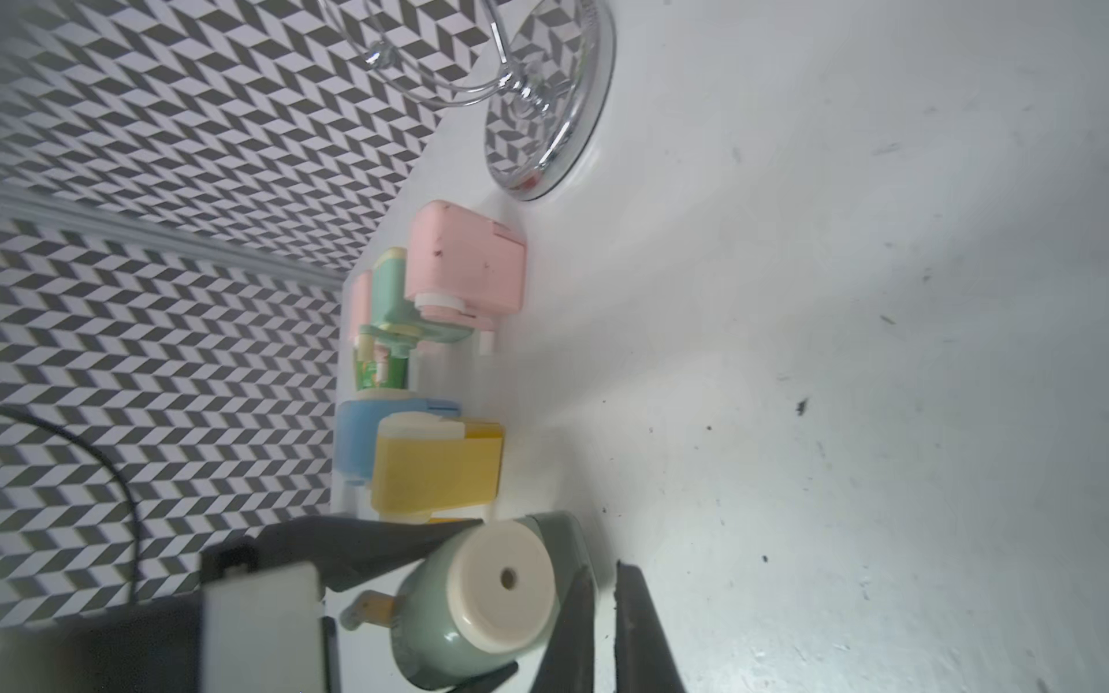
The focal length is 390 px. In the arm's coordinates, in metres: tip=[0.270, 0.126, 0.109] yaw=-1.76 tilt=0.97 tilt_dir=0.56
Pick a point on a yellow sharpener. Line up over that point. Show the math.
Yellow sharpener: pixel (434, 464)
Going straight down, the gripper lands at: (753, 518)
Error right in the image ~ -0.194 m
Error up in the image ~ 0.012 m
Image right, in the arm's axes = (cos(yaw), sin(yaw)) = (cos(-1.76), sin(-1.76)) = (-0.188, -0.982)
Image up, in the arm's axes = (-sin(yaw), cos(yaw)) = (0.982, -0.188)
Move = error right * image right + error up * image up = -0.194 * (-0.188, -0.982) + 0.012 * (0.982, -0.188) = (0.048, 0.188) m
New position = tip + move = (0.270, 0.126) + (0.048, 0.188) = (0.318, 0.314) m
Length of the move = sqrt(0.048**2 + 0.188**2) = 0.194 m
Lined up already (within 0.02 m)? 0.194 >= 0.02, so no
